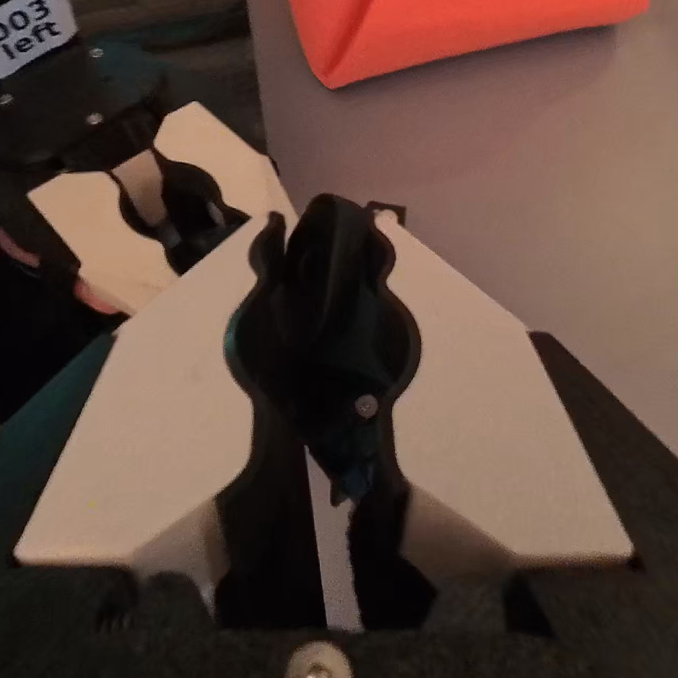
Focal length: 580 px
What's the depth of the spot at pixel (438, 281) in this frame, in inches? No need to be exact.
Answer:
The depth is 4 in.
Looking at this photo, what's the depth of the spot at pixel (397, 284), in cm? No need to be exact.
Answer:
Somewhere near 11 cm.
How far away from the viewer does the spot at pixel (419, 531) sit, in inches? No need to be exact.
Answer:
3 in from the camera.
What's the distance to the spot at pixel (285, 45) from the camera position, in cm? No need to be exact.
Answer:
I'd say 51 cm.
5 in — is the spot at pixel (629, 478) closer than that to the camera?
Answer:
yes
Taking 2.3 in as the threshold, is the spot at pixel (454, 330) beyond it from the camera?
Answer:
yes
